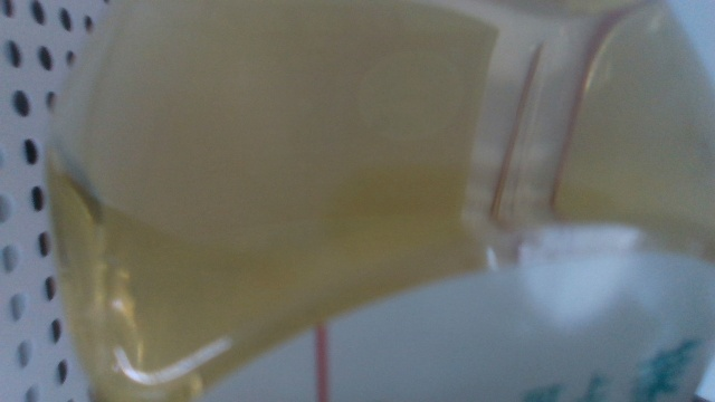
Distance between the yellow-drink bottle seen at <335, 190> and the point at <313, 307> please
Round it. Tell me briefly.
Just about 6 cm.

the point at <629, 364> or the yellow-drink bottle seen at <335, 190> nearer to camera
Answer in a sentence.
I'd say the point at <629, 364>.

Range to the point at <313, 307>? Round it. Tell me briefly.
19 cm.

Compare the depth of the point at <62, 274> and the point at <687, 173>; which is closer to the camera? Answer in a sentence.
The nearer one is the point at <62, 274>.

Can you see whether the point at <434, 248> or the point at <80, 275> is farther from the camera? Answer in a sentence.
The point at <434, 248> is farther.

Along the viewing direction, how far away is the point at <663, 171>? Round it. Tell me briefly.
Somewhere near 25 cm.

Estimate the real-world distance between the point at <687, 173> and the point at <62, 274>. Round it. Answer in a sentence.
It comes to 27 cm.

